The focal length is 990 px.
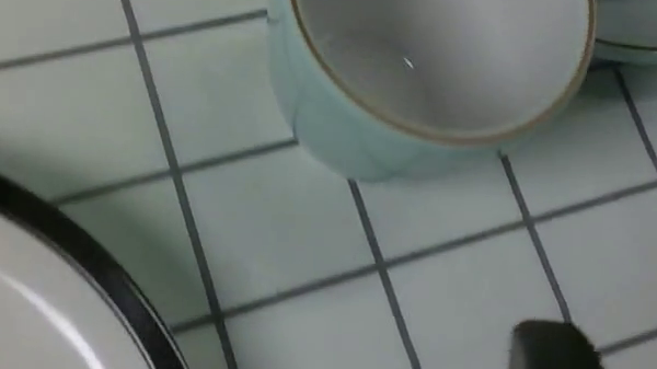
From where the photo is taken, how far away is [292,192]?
277mm

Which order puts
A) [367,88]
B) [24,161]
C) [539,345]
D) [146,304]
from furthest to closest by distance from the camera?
[367,88], [24,161], [146,304], [539,345]

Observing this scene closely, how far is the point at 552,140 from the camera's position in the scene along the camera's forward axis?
0.989ft

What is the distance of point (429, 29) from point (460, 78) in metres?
0.017

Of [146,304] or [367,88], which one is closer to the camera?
[146,304]

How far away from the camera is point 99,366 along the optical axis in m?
0.240

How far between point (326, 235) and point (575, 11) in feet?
0.301

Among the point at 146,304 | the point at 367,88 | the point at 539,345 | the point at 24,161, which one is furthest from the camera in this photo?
the point at 367,88

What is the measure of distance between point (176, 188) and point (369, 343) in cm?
6.7

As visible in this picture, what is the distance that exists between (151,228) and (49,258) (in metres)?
0.035

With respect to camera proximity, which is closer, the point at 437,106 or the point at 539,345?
the point at 539,345

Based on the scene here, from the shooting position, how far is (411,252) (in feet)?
0.920

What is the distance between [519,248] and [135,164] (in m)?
0.112

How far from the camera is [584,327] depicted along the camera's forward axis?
286mm

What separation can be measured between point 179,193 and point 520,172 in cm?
10.2

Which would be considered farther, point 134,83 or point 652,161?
point 652,161

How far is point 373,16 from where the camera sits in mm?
286

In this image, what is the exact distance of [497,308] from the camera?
281 millimetres

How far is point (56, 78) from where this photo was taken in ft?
0.889

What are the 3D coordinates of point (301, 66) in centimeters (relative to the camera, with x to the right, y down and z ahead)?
(-0.6, -2.6, 21.5)

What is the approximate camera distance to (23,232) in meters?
0.236

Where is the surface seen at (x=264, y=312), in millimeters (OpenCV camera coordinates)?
(-17, 34, 266)

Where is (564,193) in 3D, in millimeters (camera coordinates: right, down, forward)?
(71, 3, 297)
